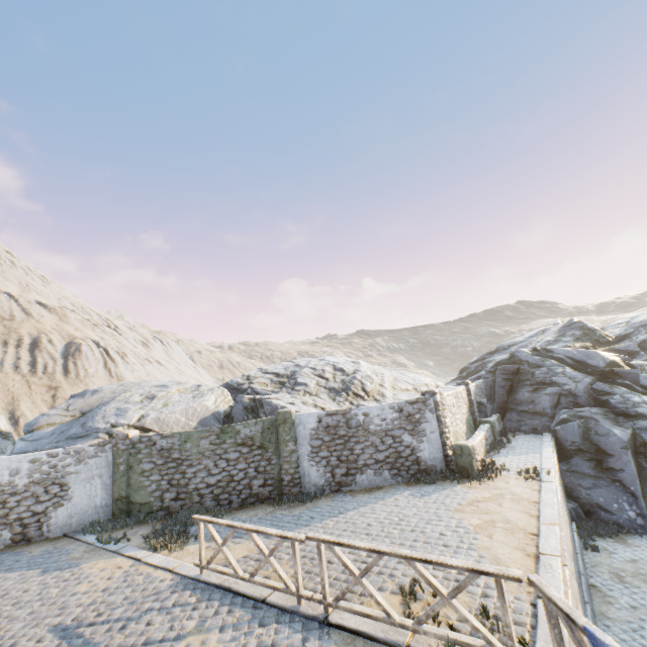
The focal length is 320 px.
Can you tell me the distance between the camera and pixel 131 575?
793 cm

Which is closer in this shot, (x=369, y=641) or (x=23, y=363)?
(x=369, y=641)

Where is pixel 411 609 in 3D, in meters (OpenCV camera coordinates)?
(1.50, 4.85, 5.49)

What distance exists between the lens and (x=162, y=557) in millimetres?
8562

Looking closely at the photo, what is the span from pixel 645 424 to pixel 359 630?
54.1ft

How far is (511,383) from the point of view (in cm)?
2005

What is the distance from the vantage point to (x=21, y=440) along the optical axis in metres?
14.7

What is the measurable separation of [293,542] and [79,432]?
12924 millimetres

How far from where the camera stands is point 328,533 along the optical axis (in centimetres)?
880

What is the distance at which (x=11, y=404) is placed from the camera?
1122 inches

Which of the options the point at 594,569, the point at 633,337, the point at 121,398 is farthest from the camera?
the point at 633,337

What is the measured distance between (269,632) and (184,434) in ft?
27.7

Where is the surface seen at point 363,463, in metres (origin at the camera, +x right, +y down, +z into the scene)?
(1.52, 5.34, 12.33)

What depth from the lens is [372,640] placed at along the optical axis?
194 inches

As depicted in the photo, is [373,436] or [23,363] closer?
[373,436]

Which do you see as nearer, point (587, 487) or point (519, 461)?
point (519, 461)

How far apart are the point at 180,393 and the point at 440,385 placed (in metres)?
19.3

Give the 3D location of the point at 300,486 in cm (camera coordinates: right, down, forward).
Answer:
(-85, 608, 1205)

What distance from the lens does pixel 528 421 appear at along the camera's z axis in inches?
712

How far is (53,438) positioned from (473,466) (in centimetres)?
1770

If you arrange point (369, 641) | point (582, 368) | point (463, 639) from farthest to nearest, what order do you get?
point (582, 368) → point (369, 641) → point (463, 639)

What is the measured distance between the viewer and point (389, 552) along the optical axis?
5.05m

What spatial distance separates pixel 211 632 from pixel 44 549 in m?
8.69
